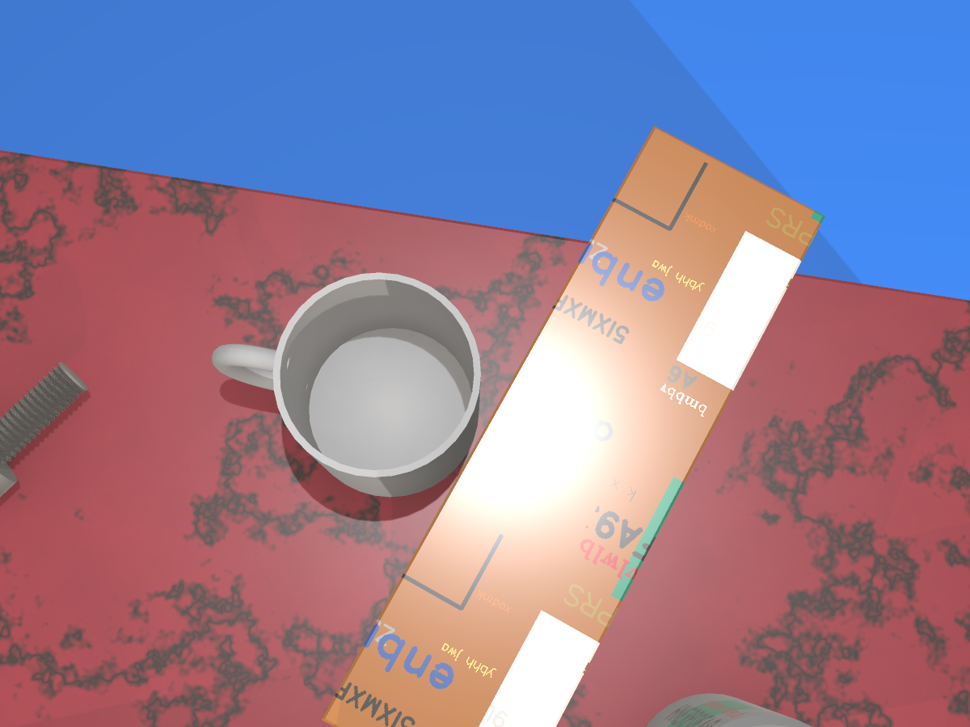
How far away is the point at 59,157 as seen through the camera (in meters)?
1.374

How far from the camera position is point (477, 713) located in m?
0.359

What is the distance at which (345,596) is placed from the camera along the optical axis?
648mm

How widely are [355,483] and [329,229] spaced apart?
149 millimetres

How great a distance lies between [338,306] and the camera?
1.955ft

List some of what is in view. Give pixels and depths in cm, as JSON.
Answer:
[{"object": "bolt", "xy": [35, 416], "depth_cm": 63.6}, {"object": "mug", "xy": [373, 382], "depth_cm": 66.3}]

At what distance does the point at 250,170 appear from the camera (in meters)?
1.374

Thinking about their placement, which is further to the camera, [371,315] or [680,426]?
[371,315]

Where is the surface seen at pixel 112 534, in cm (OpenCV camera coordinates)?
(-18.7, 8.6, 65.2)

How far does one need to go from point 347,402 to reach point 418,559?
0.301m

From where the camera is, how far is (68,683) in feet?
2.096

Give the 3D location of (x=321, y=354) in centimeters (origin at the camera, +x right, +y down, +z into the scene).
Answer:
(-8.1, -0.5, 64.6)

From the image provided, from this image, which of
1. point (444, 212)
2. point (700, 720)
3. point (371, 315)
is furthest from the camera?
point (444, 212)

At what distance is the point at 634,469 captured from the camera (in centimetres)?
37.2

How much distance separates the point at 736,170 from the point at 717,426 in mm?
295

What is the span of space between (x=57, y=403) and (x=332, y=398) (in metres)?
0.135

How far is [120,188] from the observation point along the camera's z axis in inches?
26.95

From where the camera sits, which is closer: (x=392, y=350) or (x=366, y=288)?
(x=366, y=288)
